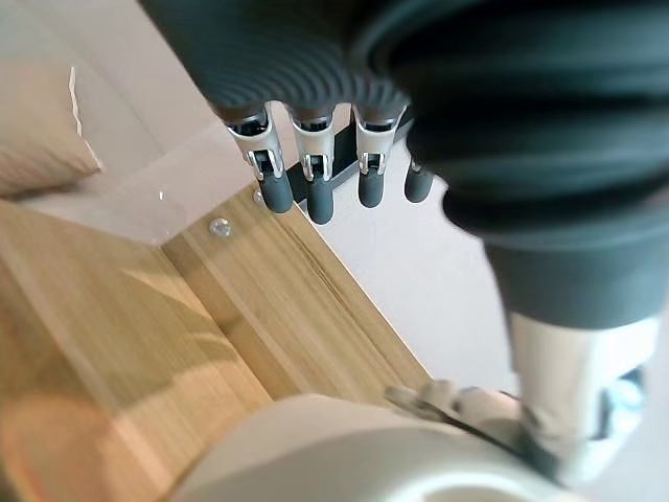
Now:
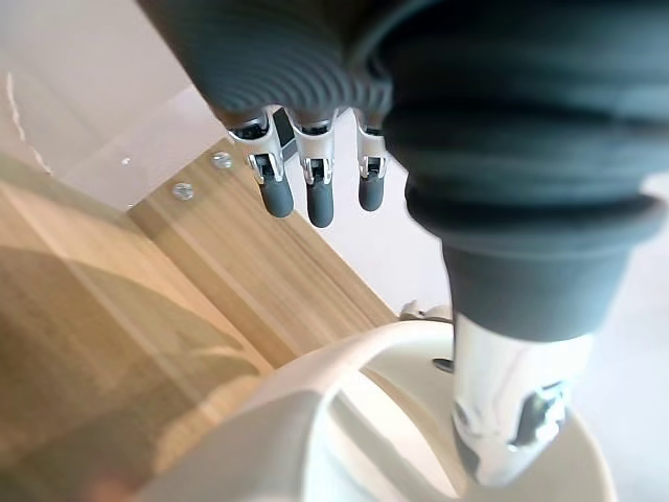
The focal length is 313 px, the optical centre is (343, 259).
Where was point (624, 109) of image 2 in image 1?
moved
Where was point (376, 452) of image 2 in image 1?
out of view
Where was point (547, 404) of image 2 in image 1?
on the gripper
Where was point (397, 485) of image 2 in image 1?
out of view
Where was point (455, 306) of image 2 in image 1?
on the gripper
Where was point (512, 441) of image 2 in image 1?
on the gripper
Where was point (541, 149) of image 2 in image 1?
on the gripper
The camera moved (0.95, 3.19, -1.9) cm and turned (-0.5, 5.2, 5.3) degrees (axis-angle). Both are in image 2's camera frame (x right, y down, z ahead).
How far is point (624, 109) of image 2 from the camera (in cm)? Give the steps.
In image 1: it moved, so can't triangulate
Estimated depth ≈ 4.3 cm
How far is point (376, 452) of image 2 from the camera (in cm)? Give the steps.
In image 1: out of view, so can't triangulate
Estimated depth ≈ 13.9 cm
